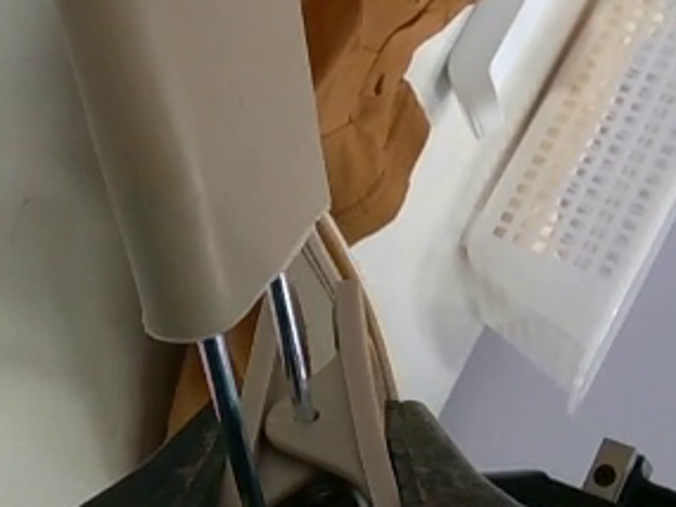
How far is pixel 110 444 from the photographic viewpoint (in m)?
0.276

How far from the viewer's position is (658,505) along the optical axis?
0.758 ft

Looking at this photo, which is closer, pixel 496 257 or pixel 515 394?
pixel 496 257

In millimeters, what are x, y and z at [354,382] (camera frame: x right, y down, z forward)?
(2, 17, 124)

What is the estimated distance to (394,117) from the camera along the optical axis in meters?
0.336

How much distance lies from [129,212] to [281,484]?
0.052m

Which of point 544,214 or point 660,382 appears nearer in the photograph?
point 544,214

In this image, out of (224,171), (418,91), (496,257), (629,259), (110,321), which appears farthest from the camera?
(496,257)

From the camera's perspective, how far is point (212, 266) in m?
0.083

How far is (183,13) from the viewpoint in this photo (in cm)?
7.7

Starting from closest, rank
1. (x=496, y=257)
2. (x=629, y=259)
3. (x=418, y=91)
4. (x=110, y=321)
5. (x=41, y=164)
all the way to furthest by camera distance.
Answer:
(x=41, y=164) → (x=110, y=321) → (x=418, y=91) → (x=629, y=259) → (x=496, y=257)

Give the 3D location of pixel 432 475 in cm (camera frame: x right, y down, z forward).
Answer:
(1.1, 2.5, 10.4)

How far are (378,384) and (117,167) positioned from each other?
63 mm

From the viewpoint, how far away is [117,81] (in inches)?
2.88

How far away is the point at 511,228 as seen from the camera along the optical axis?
1.873ft

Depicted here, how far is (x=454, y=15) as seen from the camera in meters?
0.355

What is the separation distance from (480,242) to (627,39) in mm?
161

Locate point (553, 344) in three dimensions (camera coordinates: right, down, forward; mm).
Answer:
(136, 58, 581)

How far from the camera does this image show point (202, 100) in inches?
3.17

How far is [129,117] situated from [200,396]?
222 millimetres

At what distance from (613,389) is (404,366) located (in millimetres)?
318

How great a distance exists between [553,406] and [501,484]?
64.2 centimetres

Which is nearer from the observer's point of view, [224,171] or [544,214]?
[224,171]
